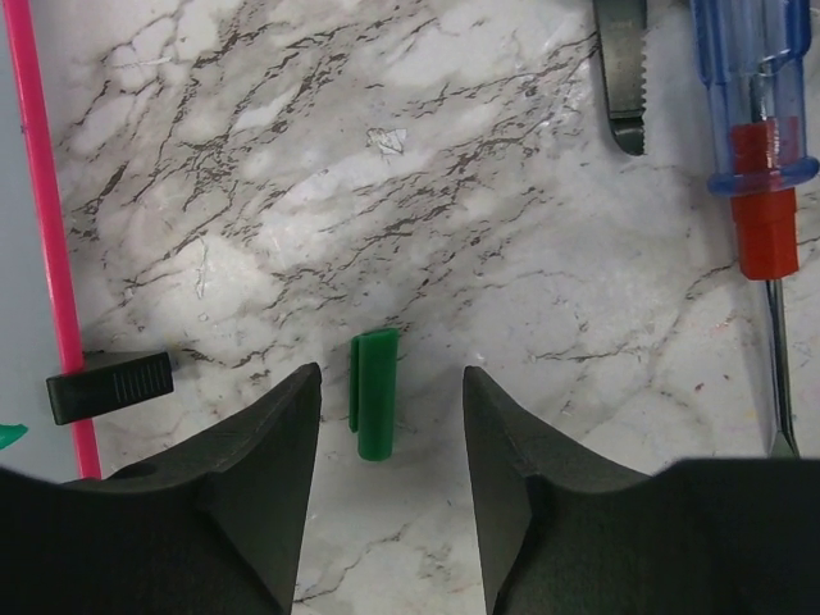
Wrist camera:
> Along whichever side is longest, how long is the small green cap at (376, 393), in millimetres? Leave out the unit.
42
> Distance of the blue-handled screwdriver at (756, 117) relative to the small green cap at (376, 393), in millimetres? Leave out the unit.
123
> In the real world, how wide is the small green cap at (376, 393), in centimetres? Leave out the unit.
1.5
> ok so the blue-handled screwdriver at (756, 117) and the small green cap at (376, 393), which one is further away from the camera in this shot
small green cap
